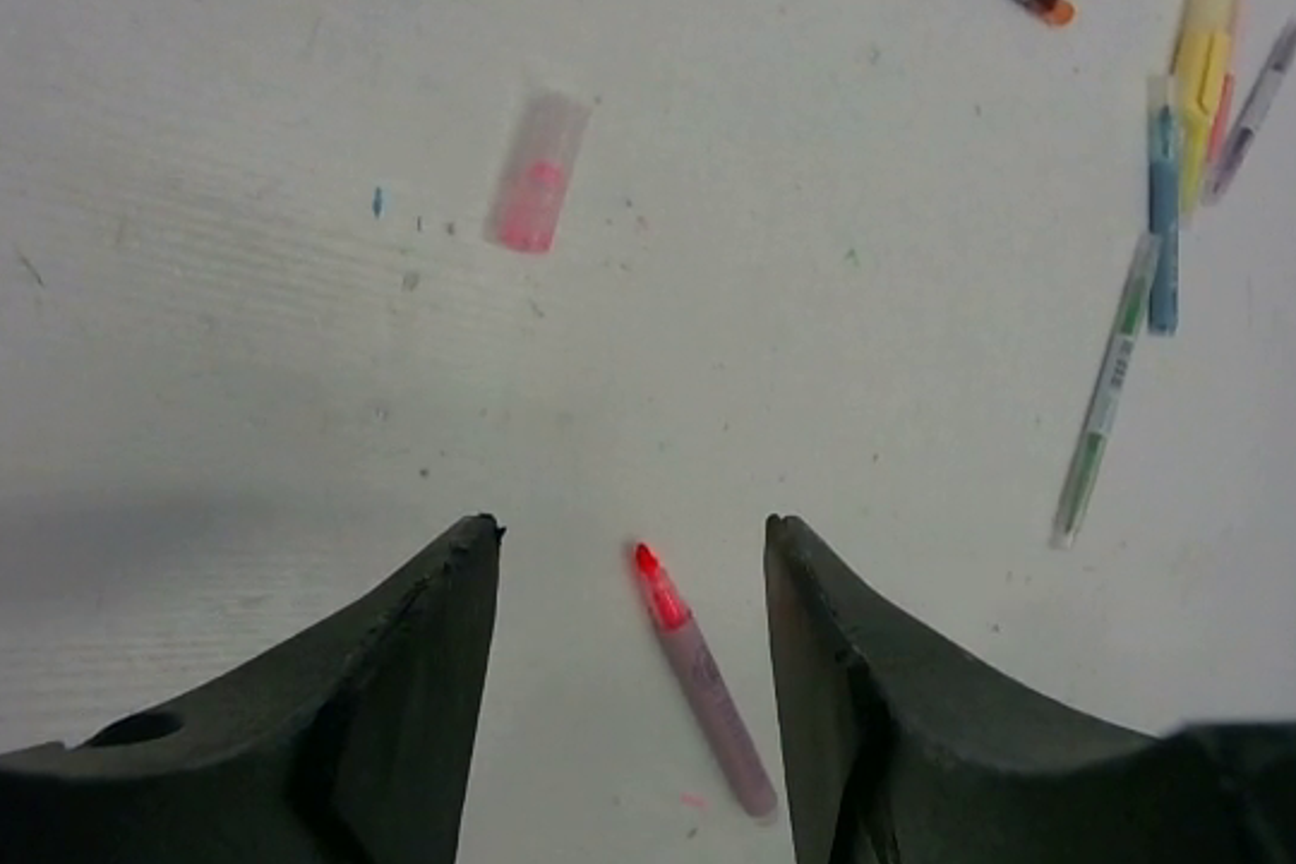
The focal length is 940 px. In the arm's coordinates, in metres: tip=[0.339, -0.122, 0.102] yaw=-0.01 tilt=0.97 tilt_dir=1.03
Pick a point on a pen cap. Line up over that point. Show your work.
Pen cap: at (538, 176)
Where the gripper would land: (419, 463)
Offset right in the picture: about 0.031 m
Offset up in the picture: about 0.071 m
Picture right, in the arm's axes = (cos(yaw), sin(yaw)) = (cos(-0.01), sin(-0.01)) = (1.000, -0.010)
Picture up, in the arm's axes = (-sin(yaw), cos(yaw)) = (0.010, 1.000)
Move = offset right * picture right + offset up * picture up = 0.031 * (1.000, -0.010) + 0.071 * (0.010, 1.000) = (0.032, 0.071) m
Target = tip + move = (0.339, -0.122) + (0.032, 0.071) = (0.371, -0.051) m
Distance to move = sqrt(0.032^2 + 0.071^2) = 0.078 m
Lined up to begin with (within 0.02 m)? 0.078 >= 0.02, so no
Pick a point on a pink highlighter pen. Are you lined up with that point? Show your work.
Pink highlighter pen: at (675, 627)
Where the gripper would land: (419, 463)
Offset right in the picture: about 0.072 m
Offset up in the picture: about -0.051 m
Picture right, in the arm's axes = (cos(yaw), sin(yaw)) = (cos(-0.01), sin(-0.01)) = (1.000, -0.010)
Picture up, in the arm's axes = (-sin(yaw), cos(yaw)) = (0.010, 1.000)
Move = offset right * picture right + offset up * picture up = 0.072 * (1.000, -0.010) + (-0.051) * (0.010, 1.000) = (0.071, -0.052) m
Target = tip + move = (0.339, -0.122) + (0.071, -0.052) = (0.410, -0.174) m
Distance to move = sqrt(0.071^2 + (-0.052)^2) = 0.088 m
Lined up (within 0.02 m)? 0.088 >= 0.02, so no
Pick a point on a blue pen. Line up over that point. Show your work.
Blue pen: at (1162, 87)
Where the gripper would land: (419, 463)
Offset right in the picture: about 0.358 m
Offset up in the picture: about 0.147 m
Picture right, in the arm's axes = (cos(yaw), sin(yaw)) = (cos(-0.01), sin(-0.01)) = (1.000, -0.010)
Picture up, in the arm's axes = (-sin(yaw), cos(yaw)) = (0.010, 1.000)
Move = offset right * picture right + offset up * picture up = 0.358 * (1.000, -0.010) + 0.147 * (0.010, 1.000) = (0.359, 0.143) m
Target = tip + move = (0.339, -0.122) + (0.359, 0.143) = (0.698, 0.021) m
Distance to move = sqrt(0.359^2 + 0.143^2) = 0.386 m
Lined up to begin with (within 0.02 m)? 0.386 >= 0.02, so no
